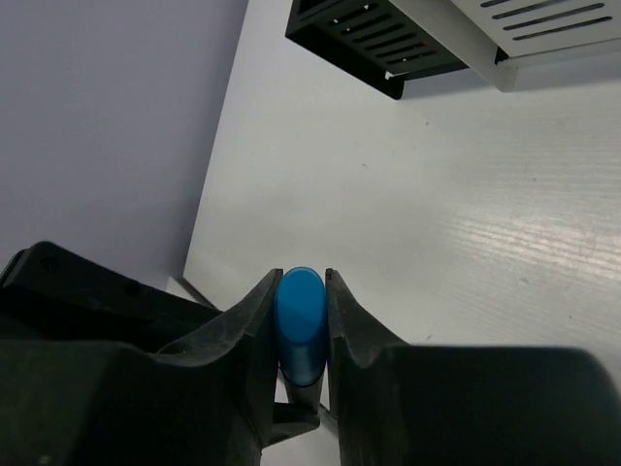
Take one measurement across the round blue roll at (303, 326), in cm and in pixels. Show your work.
True size ~ 1.2 cm
Opposite edges: (276, 327), (326, 326)
Size in pixels = sqrt((326 - 276)**2 + (327 - 326)**2) = 50 px
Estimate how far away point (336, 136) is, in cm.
42.7
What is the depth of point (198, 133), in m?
0.76
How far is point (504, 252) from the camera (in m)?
0.26
